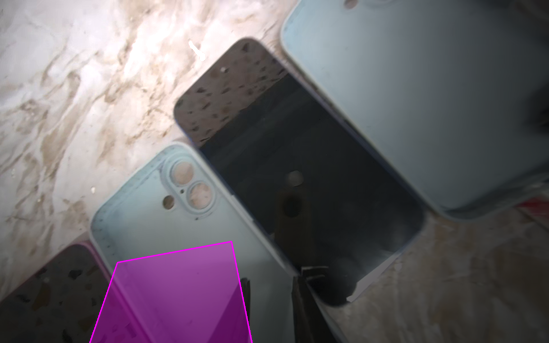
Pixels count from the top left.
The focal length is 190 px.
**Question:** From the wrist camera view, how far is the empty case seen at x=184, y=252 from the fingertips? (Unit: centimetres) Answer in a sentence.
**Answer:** The fingertips are 5.5 centimetres from the empty case seen at x=184, y=252.

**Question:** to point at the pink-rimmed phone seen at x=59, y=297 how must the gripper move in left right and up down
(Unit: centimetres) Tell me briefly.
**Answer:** 11.5 centimetres to the left and 1.2 centimetres down, roughly.

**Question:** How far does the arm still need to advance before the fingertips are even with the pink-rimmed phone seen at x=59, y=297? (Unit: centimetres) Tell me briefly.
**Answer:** Around 0.8 centimetres forward.

